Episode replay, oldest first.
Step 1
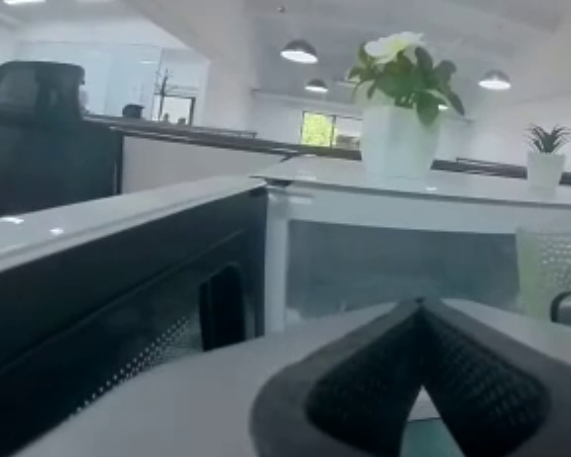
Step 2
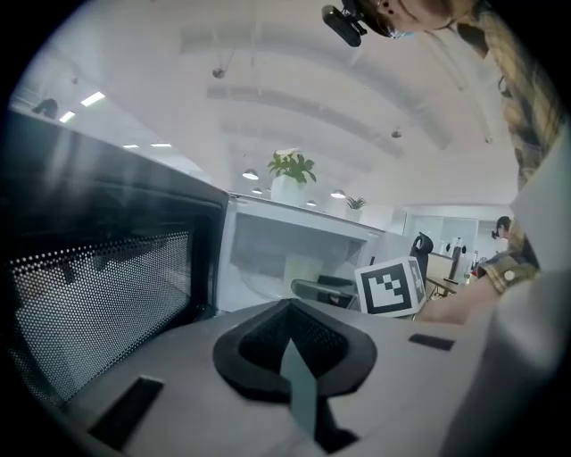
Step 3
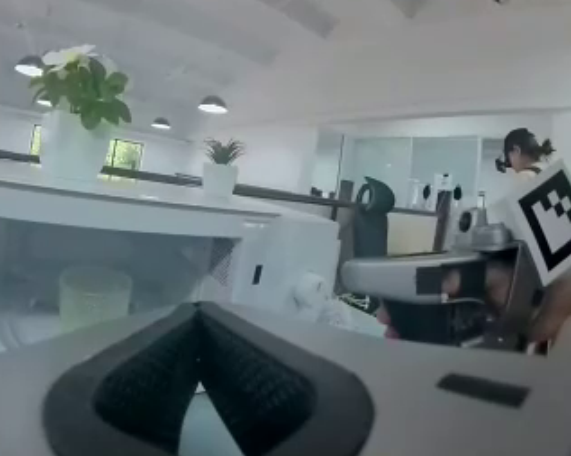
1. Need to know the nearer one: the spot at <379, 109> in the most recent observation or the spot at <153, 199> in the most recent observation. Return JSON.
{"value": "spot at <153, 199> in the most recent observation"}
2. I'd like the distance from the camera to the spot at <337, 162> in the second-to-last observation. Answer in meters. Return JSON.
{"value_m": 4.06}
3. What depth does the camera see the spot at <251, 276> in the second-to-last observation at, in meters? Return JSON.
{"value_m": 0.37}
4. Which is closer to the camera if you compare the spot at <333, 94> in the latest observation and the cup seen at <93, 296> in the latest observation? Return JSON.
{"value": "cup seen at <93, 296> in the latest observation"}
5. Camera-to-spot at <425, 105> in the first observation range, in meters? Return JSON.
{"value_m": 0.23}
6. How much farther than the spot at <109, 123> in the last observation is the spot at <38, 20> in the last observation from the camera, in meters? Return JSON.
{"value_m": 1.98}
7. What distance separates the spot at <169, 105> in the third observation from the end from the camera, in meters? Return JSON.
{"value_m": 4.86}
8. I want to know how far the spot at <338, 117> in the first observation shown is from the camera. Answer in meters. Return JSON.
{"value_m": 5.83}
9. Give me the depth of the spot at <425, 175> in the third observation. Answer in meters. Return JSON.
{"value_m": 4.64}
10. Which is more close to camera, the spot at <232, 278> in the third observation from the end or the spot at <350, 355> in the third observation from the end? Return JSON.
{"value": "spot at <350, 355> in the third observation from the end"}
